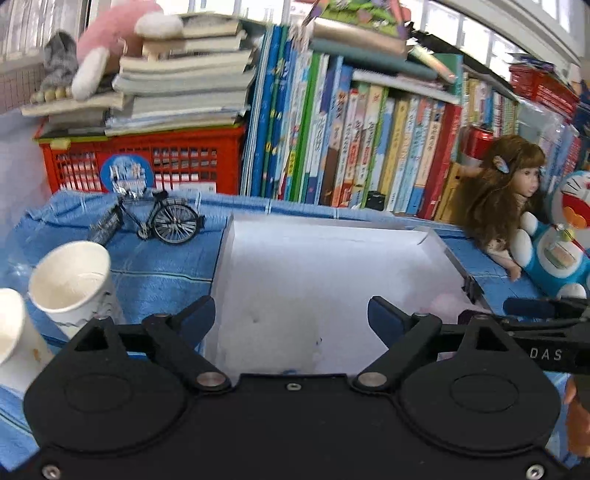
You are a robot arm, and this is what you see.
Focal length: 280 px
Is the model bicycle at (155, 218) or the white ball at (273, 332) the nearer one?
the white ball
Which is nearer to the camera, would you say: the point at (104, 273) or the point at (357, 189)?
The point at (104, 273), it seems.
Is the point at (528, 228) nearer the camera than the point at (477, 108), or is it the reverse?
The point at (528, 228) is nearer the lens.
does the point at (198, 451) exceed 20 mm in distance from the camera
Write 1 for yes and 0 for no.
1
